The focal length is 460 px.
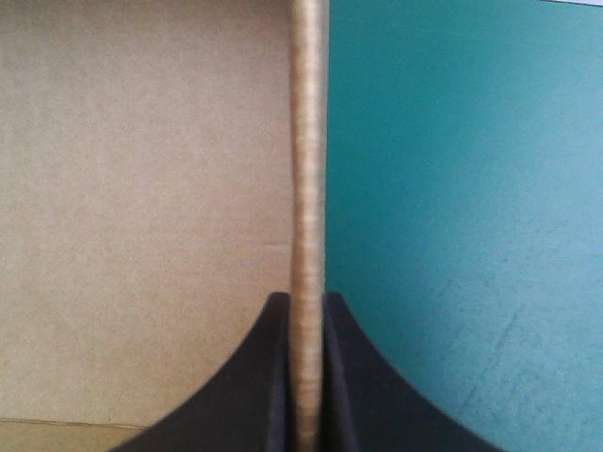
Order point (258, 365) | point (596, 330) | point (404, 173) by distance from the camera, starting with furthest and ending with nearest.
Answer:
point (404, 173) > point (596, 330) > point (258, 365)

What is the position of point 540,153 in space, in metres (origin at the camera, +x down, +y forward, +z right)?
(-0.038, 0.356, 0.182)

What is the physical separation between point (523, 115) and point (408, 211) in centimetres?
12.0

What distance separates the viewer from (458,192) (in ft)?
1.192

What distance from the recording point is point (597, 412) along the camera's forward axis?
0.274 meters

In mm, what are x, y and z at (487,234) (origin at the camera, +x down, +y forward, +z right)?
(23, 342, 137)

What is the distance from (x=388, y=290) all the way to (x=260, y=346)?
0.884 feet

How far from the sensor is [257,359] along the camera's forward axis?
0.280 feet

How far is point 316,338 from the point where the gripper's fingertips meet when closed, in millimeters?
27

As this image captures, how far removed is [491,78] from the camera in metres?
0.398

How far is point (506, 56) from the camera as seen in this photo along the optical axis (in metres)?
0.403

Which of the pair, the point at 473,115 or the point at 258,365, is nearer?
the point at 258,365

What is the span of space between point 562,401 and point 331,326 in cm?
25.6

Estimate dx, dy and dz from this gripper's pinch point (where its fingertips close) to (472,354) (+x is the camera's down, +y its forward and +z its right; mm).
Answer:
(67, 187, 112)

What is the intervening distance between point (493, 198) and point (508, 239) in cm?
3.5

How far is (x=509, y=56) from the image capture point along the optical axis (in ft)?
1.317

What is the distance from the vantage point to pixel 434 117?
1.313ft

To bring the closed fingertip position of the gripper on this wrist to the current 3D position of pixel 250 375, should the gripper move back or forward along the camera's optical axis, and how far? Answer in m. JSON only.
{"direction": "back", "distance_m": 0.042}

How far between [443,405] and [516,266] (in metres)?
0.107

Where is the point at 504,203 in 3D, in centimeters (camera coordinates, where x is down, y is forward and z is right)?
(0.0, 34.8, 15.2)

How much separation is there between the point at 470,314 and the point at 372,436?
0.284m

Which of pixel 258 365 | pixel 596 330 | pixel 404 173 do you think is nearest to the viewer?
pixel 258 365

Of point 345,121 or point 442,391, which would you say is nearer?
point 442,391

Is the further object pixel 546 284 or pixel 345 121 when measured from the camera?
pixel 345 121

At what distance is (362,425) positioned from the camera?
0.216ft

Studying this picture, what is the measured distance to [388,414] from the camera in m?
0.069

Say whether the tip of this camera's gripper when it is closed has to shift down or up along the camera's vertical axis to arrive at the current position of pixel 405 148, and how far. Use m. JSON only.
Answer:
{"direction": "up", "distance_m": 0.080}
